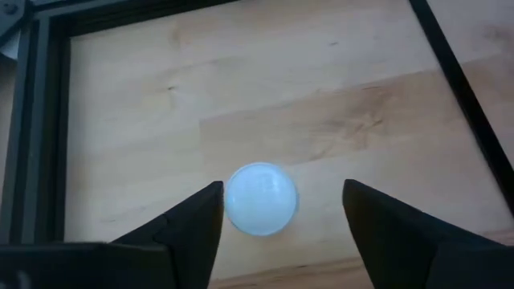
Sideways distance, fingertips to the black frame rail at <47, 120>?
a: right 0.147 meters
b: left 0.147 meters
b: left 0.147 meters
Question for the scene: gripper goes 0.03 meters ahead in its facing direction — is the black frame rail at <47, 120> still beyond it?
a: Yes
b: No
a: Yes
